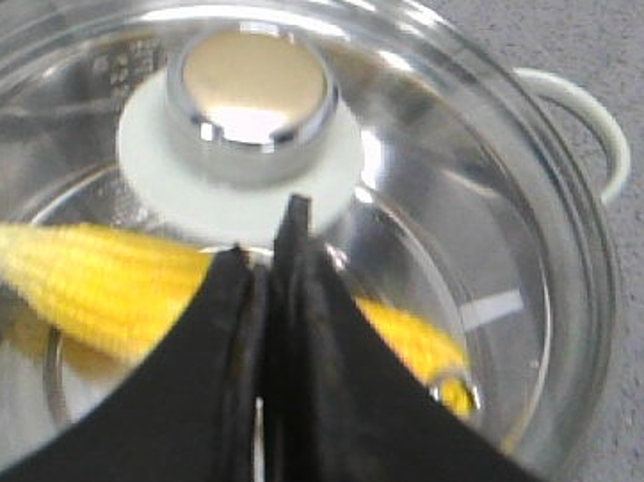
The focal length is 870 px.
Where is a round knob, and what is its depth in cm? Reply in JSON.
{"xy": [253, 95], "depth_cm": 22.2}
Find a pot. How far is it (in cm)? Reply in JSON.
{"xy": [48, 109], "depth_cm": 32.6}
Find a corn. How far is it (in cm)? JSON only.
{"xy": [111, 287], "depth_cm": 30.2}
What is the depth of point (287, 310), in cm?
11.4
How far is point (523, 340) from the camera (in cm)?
27.6
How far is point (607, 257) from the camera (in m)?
0.274
